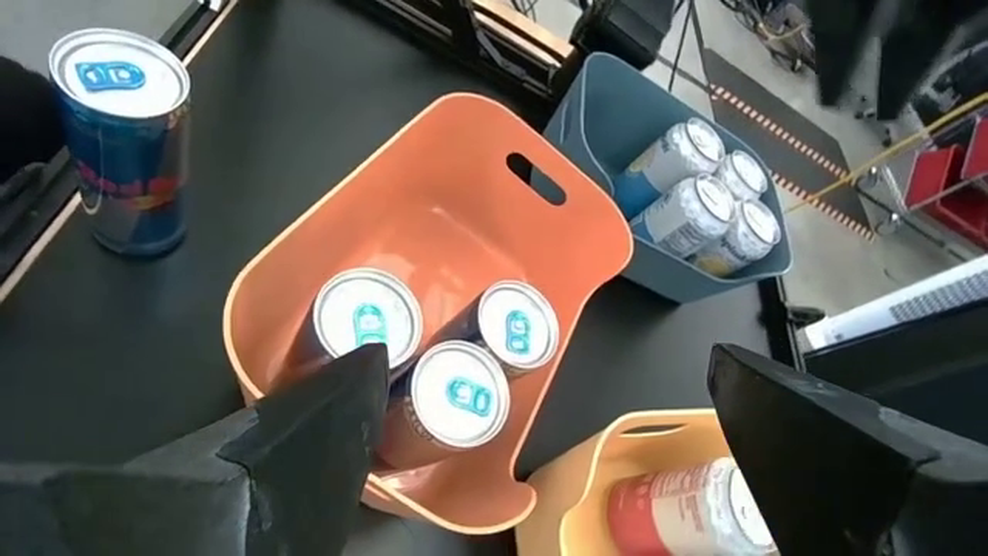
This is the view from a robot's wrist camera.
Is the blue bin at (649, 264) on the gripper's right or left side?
Right.

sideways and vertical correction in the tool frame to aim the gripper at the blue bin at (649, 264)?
Right: 13.7 centimetres, then down: 10.5 centimetres.

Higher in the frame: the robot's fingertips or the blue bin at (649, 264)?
The blue bin at (649, 264).

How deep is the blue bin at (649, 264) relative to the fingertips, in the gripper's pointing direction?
Approximately 37.5 centimetres.

